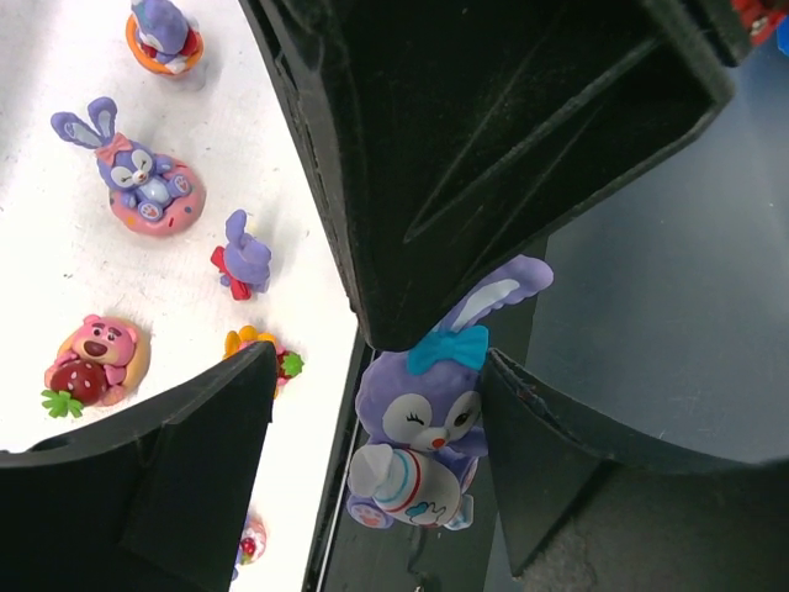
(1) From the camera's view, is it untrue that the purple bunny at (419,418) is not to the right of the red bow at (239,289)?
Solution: yes
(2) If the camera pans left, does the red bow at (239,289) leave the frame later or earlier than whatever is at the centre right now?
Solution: later
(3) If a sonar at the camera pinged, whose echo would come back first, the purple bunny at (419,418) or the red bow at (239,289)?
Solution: the purple bunny
